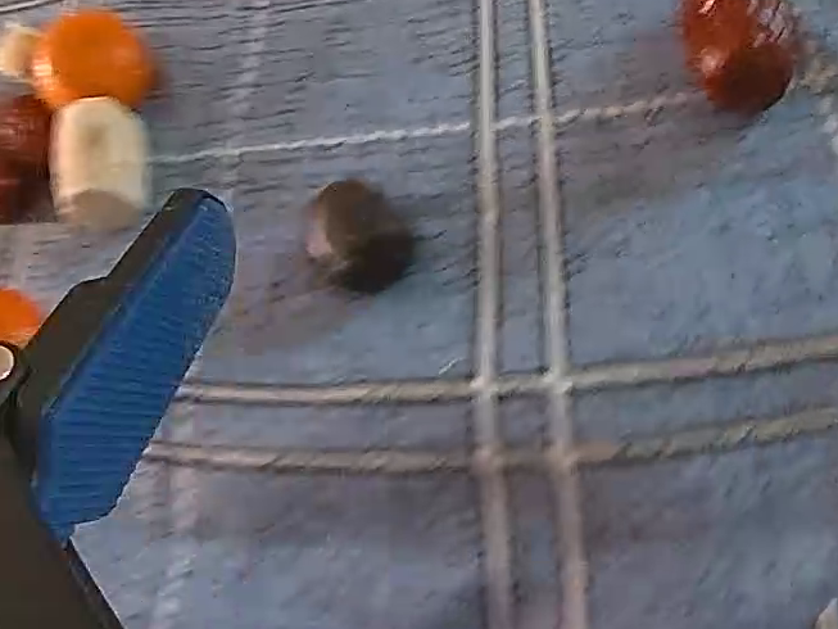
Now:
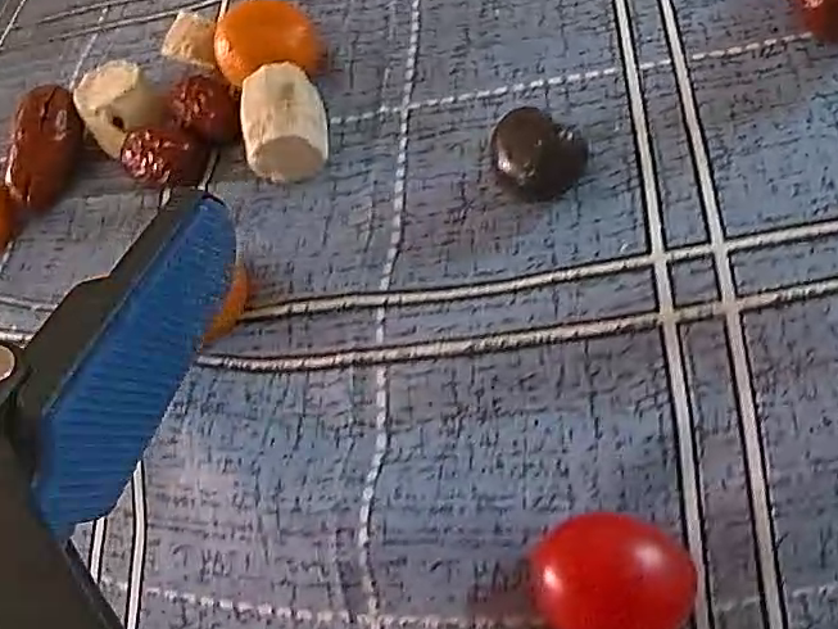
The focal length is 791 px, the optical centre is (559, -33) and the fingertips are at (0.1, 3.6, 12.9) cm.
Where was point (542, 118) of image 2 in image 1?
[370, 191]
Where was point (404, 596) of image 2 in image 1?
out of view
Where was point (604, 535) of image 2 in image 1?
out of view
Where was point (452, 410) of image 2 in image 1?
[250, 528]
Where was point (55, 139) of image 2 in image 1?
out of view
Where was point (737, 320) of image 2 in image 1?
[570, 472]
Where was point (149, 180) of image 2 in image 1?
out of view
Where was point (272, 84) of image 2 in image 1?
[83, 126]
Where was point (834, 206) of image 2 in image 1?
[706, 338]
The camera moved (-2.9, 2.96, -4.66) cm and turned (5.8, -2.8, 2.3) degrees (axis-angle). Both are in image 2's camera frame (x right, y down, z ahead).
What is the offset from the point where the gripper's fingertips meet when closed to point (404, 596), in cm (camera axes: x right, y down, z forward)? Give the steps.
Match in image 1: out of view, so can't triangulate
Depth by eye ≈ 12.7 cm
Right of the camera ≈ -3.3 cm
Down from the camera ≈ 13.4 cm
From the fingertips = (right, down, depth) - fingertips = (-3.3, 13.4, 12.7) - (0.1, 3.6, 12.9) = (-3.4, 9.8, -0.2) cm
Between the fingers? no
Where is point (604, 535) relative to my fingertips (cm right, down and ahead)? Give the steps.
Match in image 1: out of view, so can't triangulate
Depth by eye ≈ 12.0 cm
Right of the camera ≈ 0.8 cm
Down from the camera ≈ 10.6 cm
From the fingertips = (right, down, depth) - fingertips = (0.8, 10.6, 12.0) - (0.1, 3.6, 12.9) = (0.7, 7.0, -0.9) cm
Between the fingers? no
